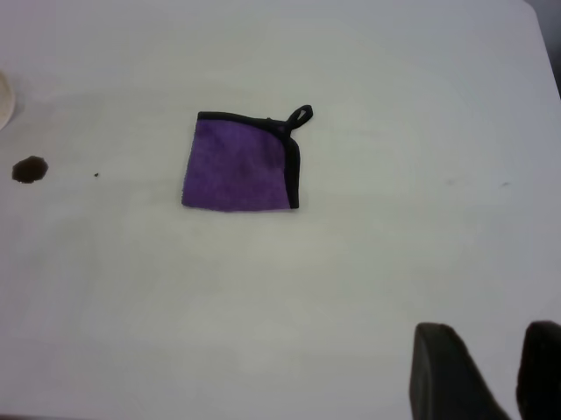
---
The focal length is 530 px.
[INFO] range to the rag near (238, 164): 21.8 in
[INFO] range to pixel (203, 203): 21.2 in
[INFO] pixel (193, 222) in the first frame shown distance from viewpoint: 20.9 in
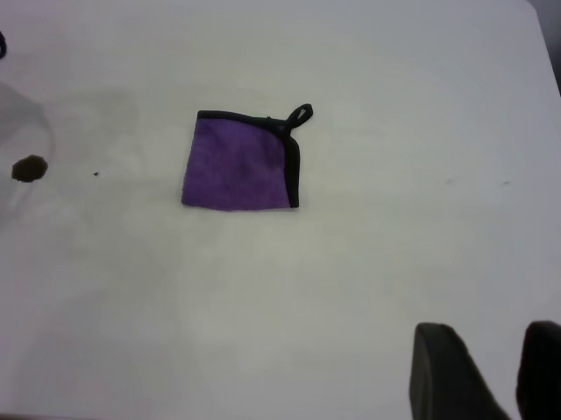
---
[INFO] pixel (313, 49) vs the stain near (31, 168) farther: Pixel (313, 49)
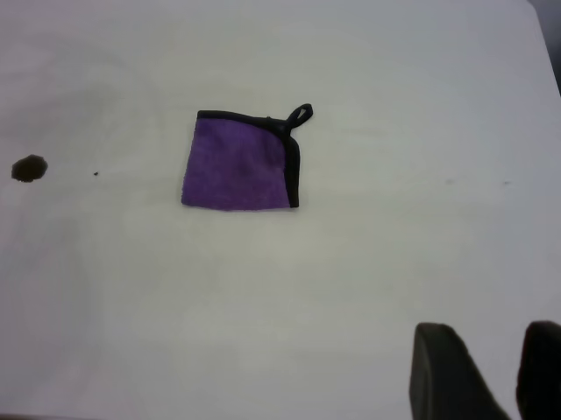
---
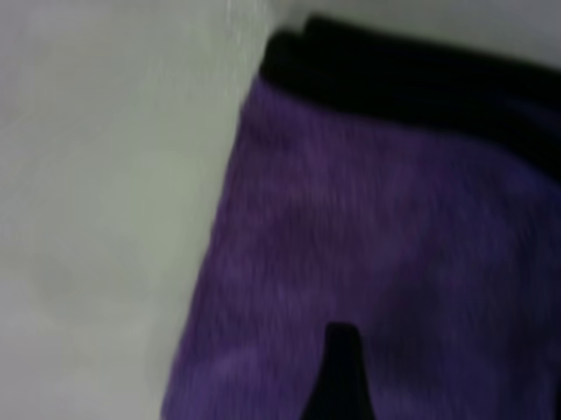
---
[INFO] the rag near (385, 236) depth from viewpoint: 5.5 in
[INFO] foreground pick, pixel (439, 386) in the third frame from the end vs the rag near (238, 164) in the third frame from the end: Pixel (439, 386) in the third frame from the end
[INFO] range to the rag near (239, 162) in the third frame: 21.8 in
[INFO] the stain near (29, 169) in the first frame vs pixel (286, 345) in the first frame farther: The stain near (29, 169) in the first frame
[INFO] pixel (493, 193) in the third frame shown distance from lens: 21.9 in
